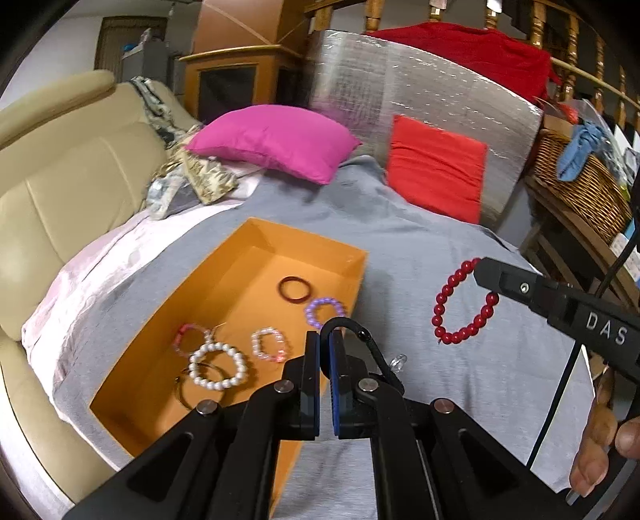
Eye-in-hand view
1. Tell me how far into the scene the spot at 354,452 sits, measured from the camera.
roughly 209 millimeters
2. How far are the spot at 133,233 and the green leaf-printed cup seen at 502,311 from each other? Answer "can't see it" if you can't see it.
can't see it
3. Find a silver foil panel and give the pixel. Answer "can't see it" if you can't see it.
420,92
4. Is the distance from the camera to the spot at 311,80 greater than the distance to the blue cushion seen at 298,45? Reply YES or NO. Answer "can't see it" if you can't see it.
can't see it
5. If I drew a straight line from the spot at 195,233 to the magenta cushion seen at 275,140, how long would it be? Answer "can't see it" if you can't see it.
roughly 260 millimeters
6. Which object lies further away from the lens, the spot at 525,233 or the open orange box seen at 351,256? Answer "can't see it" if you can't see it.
the spot at 525,233
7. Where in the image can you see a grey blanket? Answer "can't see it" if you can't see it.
460,391
